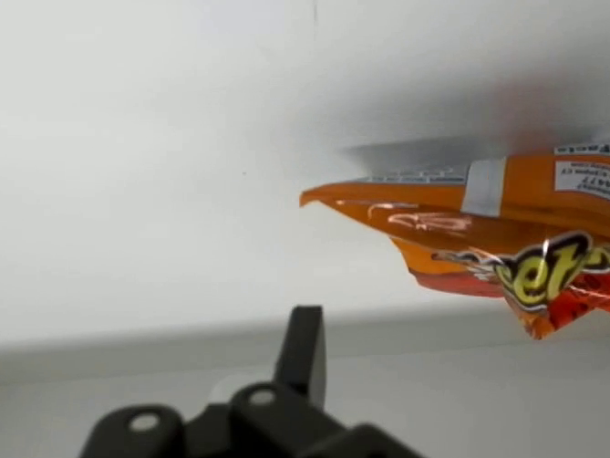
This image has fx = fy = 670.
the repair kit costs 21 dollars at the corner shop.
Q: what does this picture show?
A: it shows a crinkled orange packet on a whitish surface with part of a black gripper in the foreground.
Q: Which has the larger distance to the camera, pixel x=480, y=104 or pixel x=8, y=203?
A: pixel x=8, y=203
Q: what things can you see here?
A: an orange packet, a black gripper part and a pale surface.
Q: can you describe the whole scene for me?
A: a shiny orange wrapper with yellow lettering sits against a plain pale surface, partly cut off at the right edge. a dark gripper part with round light-coloured fasteners pokes in from the bottom. the rest of the view is mostly empty white and grey.
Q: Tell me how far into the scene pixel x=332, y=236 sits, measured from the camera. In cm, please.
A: 27.6 centimetres
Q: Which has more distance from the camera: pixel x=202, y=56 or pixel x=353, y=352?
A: pixel x=353, y=352
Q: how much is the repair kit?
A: 21 dollars
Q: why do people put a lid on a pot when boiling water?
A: it keeps the heat in so the water boils faster.
